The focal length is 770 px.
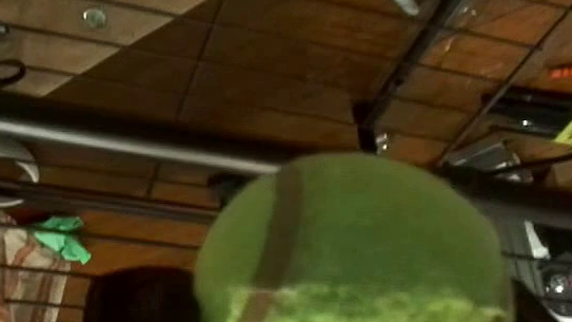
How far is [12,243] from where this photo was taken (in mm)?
521

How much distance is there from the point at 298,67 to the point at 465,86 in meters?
0.150

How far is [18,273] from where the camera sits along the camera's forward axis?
1.717ft

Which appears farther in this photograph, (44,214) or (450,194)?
(44,214)

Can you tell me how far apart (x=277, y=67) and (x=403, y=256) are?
547 mm

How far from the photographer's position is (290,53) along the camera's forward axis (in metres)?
0.659

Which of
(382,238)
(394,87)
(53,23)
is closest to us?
(382,238)

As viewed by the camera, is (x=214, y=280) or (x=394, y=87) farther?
(x=394, y=87)

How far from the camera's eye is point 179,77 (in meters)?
0.667

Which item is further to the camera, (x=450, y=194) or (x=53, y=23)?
(x=53, y=23)

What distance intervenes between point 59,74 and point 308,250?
551mm

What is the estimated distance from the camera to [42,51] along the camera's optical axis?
61.8cm

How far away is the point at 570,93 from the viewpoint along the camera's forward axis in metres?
0.731

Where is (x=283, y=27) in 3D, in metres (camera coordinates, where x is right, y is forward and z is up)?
(-0.003, 0.633, 0.105)

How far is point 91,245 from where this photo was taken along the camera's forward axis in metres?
0.865

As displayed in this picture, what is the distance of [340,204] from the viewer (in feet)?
0.452

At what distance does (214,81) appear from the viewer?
67.9 cm

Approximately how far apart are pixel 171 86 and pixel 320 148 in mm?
172

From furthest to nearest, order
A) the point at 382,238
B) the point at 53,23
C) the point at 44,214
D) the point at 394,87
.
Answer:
the point at 44,214 > the point at 394,87 > the point at 53,23 > the point at 382,238

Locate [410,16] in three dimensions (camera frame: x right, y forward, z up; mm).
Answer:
(95, 637, 112)

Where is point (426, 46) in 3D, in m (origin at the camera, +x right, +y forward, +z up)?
(0.111, 0.657, 0.091)
